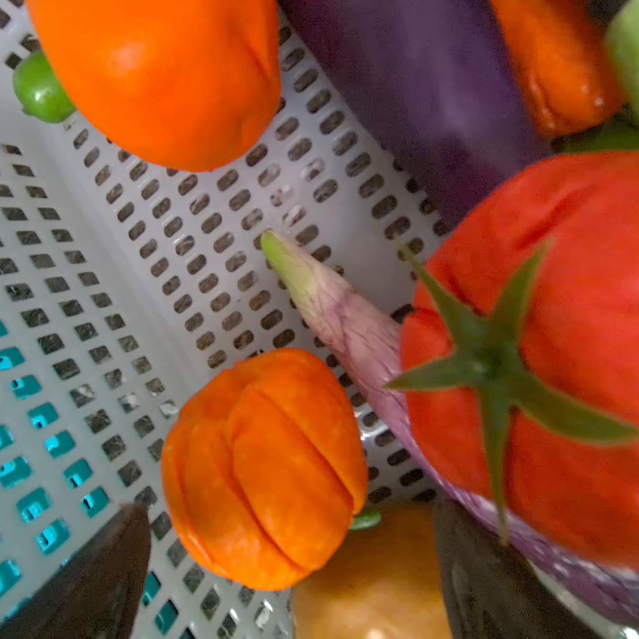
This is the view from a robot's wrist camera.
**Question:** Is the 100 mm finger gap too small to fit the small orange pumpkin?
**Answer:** no

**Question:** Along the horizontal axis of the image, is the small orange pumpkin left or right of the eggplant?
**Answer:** left

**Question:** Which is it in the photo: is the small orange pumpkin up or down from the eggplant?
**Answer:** down

